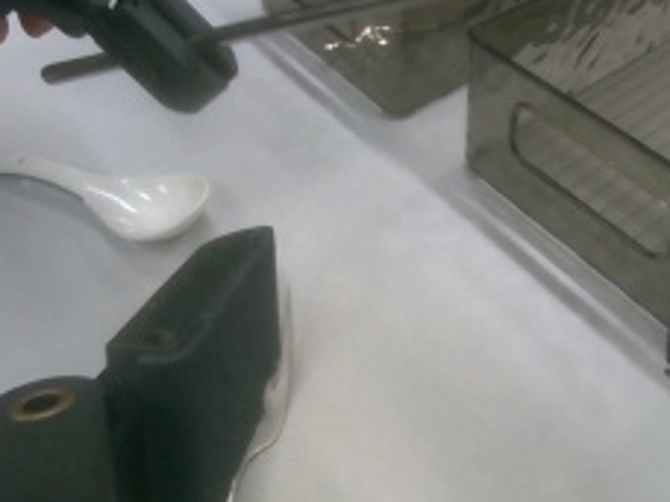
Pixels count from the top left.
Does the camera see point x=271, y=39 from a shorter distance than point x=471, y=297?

no

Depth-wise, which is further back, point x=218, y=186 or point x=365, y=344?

point x=218, y=186

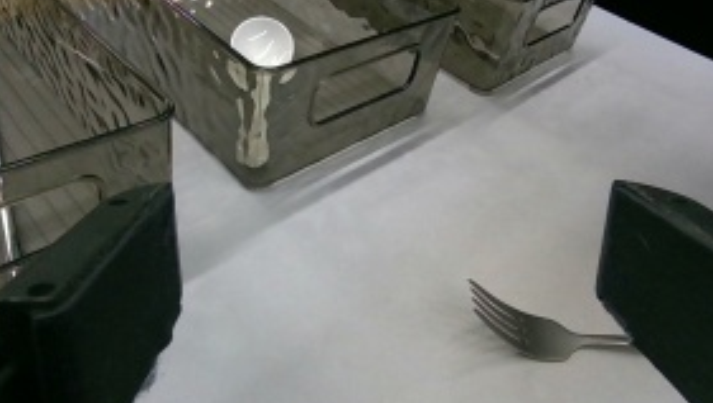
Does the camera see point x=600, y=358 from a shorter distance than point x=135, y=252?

no

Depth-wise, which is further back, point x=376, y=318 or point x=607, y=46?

point x=607, y=46

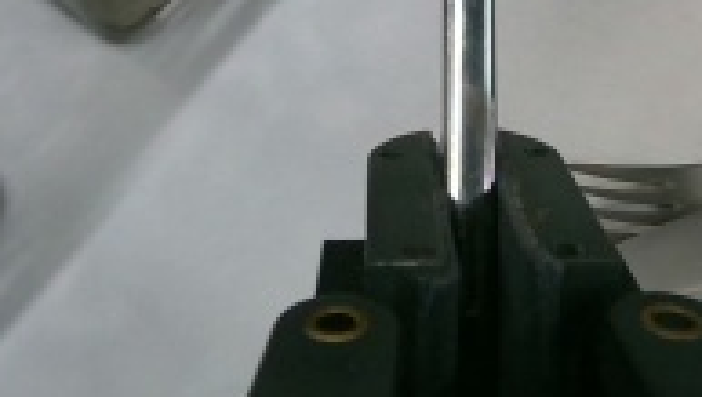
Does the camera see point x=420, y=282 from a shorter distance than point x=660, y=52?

yes

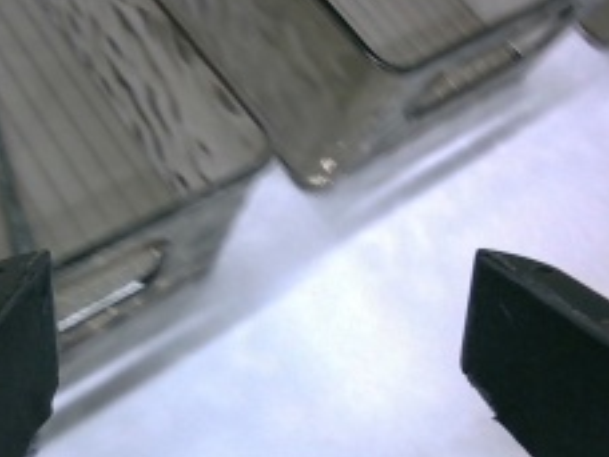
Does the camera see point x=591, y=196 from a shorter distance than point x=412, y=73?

no

